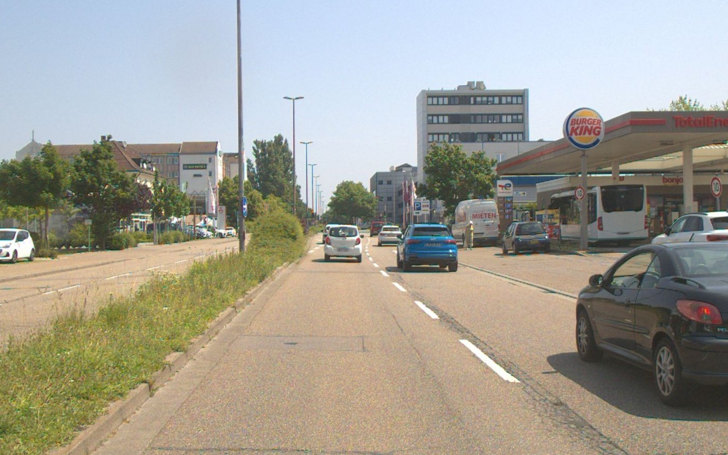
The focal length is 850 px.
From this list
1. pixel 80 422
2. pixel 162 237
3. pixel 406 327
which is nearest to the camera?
pixel 80 422

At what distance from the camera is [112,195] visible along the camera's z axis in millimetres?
54031

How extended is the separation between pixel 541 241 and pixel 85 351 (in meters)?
33.2

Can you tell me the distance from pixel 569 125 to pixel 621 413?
33.0 meters

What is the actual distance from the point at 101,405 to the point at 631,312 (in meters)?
5.04

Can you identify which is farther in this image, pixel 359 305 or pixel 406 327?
pixel 359 305

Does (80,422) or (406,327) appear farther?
(406,327)

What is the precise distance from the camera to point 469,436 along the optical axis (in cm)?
647

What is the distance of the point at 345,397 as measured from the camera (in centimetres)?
782

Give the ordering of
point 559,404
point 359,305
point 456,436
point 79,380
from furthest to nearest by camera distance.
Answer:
1. point 359,305
2. point 559,404
3. point 79,380
4. point 456,436

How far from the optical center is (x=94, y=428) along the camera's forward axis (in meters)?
5.90

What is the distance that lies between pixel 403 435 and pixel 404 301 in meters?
11.3

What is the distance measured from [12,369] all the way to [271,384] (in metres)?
2.36

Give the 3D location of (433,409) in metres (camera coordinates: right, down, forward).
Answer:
(0.59, 1.48, 7.27)

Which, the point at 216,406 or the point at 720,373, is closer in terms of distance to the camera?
the point at 720,373

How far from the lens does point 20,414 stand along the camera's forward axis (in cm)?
568

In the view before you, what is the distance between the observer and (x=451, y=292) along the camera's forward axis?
65.8ft

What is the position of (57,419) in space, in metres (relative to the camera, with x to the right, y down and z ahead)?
(-2.15, 1.28, 5.93)

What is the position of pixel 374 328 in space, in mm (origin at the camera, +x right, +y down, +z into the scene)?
(164, 1484, 13195)

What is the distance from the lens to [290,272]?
28389 mm

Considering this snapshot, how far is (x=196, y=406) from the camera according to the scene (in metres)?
7.33

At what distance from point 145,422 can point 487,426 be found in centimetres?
270

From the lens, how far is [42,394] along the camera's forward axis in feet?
21.5
